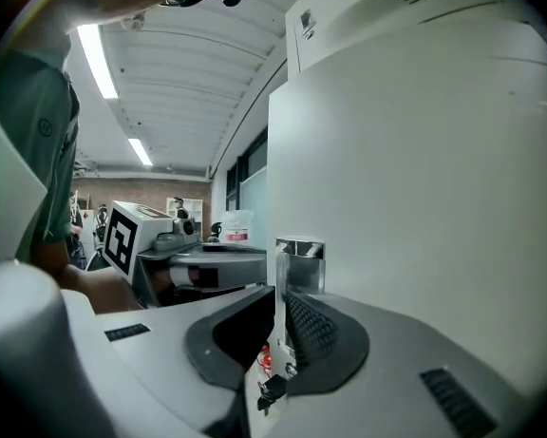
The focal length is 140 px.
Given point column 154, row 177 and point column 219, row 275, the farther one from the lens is point column 154, row 177.
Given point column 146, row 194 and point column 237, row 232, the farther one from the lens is point column 146, row 194.
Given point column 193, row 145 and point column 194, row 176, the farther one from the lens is point column 194, row 176.
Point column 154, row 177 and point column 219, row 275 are 4.11m apart.
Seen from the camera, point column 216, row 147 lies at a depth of 2.75m.
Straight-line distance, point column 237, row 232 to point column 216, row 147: 2.20m.
